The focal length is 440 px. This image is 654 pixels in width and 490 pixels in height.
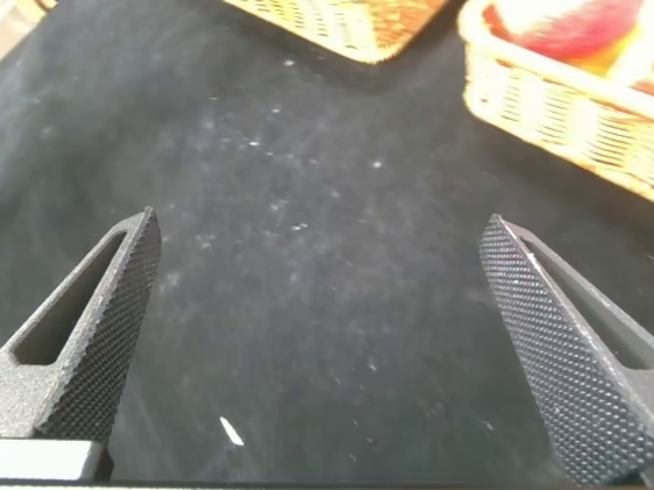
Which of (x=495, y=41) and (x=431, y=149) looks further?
(x=431, y=149)

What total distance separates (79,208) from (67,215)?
16 millimetres

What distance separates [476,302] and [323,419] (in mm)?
113

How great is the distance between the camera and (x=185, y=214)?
37.3cm

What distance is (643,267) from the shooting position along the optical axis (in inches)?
9.72

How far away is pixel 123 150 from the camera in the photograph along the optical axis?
43.9 centimetres

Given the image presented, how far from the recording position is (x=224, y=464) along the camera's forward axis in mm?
269

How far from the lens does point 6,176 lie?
48.9cm

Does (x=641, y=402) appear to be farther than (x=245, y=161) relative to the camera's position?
No

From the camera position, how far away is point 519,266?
121 mm

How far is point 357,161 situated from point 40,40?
22.83 inches

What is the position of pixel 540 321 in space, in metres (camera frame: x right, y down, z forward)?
(0.051, 0.018, 0.110)

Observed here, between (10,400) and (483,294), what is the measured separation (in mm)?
243

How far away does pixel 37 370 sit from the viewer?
0.256ft

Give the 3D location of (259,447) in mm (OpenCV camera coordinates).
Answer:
(-42, 124, 268)

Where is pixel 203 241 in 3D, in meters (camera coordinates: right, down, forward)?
(-0.100, -0.003, 0.353)

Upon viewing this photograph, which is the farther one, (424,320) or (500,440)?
(424,320)

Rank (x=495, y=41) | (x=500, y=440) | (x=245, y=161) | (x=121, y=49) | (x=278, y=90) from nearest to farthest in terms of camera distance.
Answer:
(x=500, y=440)
(x=495, y=41)
(x=245, y=161)
(x=278, y=90)
(x=121, y=49)

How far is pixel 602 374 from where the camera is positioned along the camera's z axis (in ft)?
0.29

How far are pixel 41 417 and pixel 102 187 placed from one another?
15.96 inches

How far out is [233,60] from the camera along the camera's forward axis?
44.3cm

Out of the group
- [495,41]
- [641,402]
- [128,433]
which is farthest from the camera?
[128,433]

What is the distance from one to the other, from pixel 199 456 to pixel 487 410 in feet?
0.58
